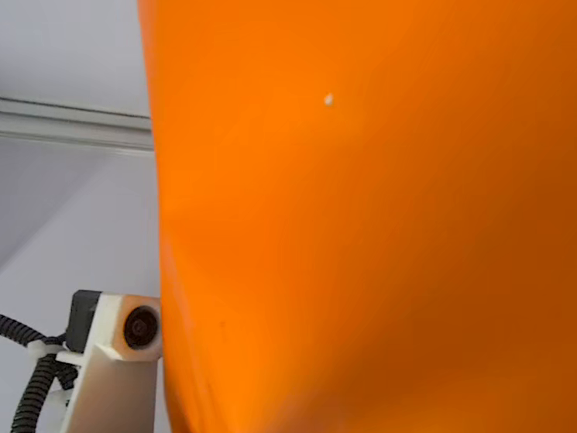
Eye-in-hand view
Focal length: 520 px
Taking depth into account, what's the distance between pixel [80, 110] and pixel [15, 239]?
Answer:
14.9 centimetres
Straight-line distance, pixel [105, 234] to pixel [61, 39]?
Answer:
24.9 centimetres
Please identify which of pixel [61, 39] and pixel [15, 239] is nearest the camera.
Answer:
Pixel [61, 39]
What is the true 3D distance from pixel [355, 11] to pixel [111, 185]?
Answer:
64.2 centimetres
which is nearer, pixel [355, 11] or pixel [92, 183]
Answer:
Pixel [355, 11]
